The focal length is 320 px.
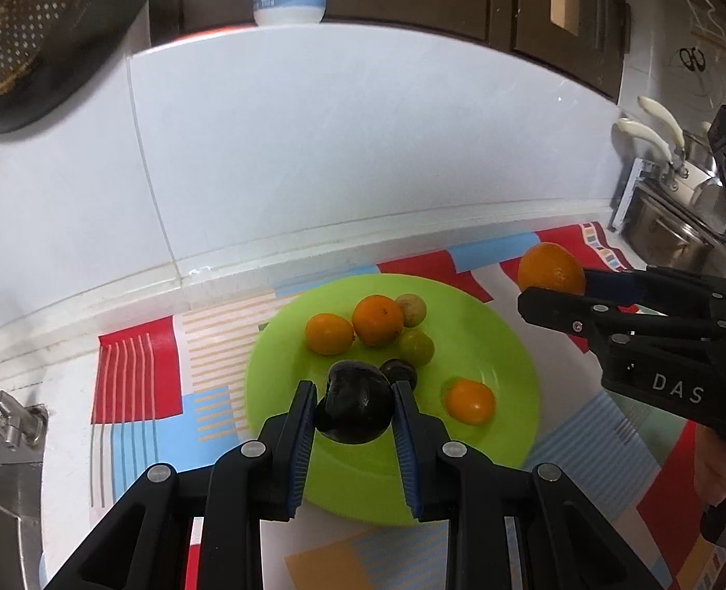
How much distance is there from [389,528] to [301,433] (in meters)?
0.125

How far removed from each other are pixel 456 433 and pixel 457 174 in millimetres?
251

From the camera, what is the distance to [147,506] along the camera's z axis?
1.82 inches

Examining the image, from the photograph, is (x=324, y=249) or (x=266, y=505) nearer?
(x=266, y=505)

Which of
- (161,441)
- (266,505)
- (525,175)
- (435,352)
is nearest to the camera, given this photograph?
(266,505)

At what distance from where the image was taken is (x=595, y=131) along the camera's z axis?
0.341m

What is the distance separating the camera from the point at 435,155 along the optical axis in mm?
286

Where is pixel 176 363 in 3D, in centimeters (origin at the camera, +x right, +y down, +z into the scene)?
(-15.8, 5.7, 23.2)

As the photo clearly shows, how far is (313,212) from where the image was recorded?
27.8 centimetres

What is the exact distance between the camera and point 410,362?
229mm

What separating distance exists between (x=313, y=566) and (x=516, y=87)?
0.445m

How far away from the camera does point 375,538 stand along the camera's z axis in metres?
0.147

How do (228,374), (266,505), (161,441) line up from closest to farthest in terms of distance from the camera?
(266,505)
(161,441)
(228,374)

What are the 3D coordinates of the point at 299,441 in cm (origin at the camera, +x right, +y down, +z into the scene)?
(-1.8, 4.1, 8.1)

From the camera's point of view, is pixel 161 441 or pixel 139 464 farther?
pixel 161 441

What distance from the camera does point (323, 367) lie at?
0.236m

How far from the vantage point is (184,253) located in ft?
0.812

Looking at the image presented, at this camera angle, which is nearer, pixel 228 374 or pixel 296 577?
pixel 296 577

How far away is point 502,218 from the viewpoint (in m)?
0.363

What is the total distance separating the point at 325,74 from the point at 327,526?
31.1 centimetres

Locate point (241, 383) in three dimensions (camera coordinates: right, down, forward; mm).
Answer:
(-94, 68, 227)

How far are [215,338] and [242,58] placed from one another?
22.6cm

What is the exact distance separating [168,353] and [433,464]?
249mm
